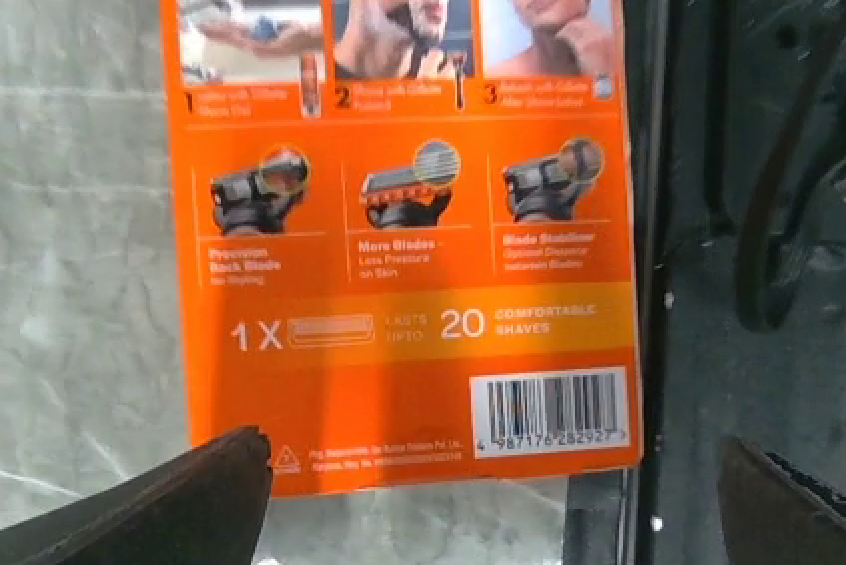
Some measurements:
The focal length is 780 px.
does the gripper's pointing line pass within 1.7 cm of the orange pack
1. No
2. Yes
=> 1. No
How far does the orange pack lie from the point of view of this shot?
1. 3.4 cm
2. 16.9 cm
3. 9.9 cm
4. 5.8 cm
=> 2. 16.9 cm
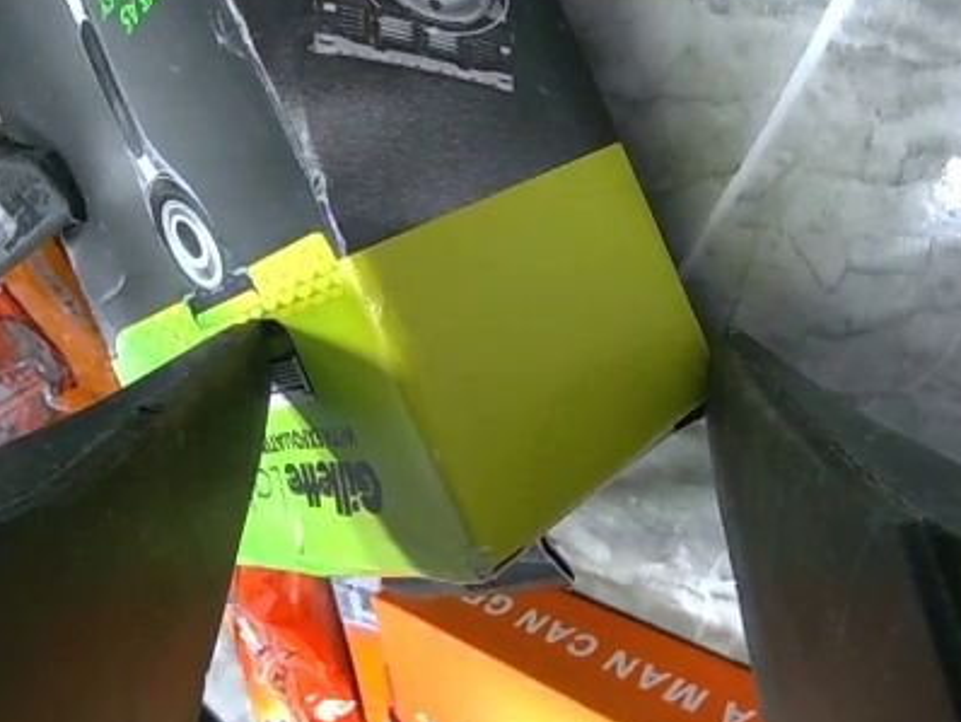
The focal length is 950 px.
How far does the orange pack @ (537,701) lie from the point of view of this shot?
1. 35.3 cm
2. 17.9 cm
3. 69.6 cm
4. 137.3 cm
=> 2. 17.9 cm
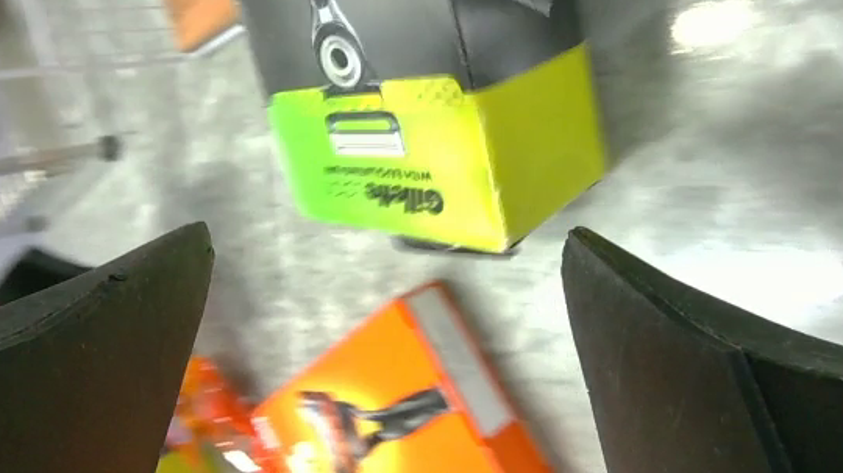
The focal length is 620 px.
How far does the orange pack lie from the point of view of this shot?
1. 7.4 cm
2. 26.6 cm
3. 3.9 cm
4. 14.0 cm
=> 2. 26.6 cm
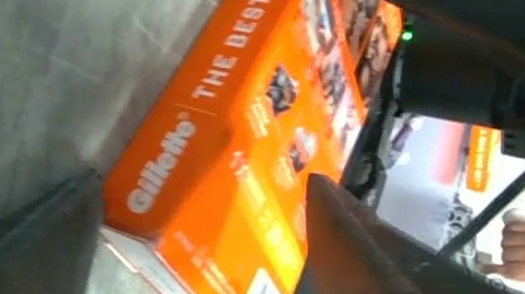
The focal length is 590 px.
How far does the orange pack @ (261,109) lie from the point of view of this shot?
1. 17.4 cm
2. 8.4 cm
=> 1. 17.4 cm
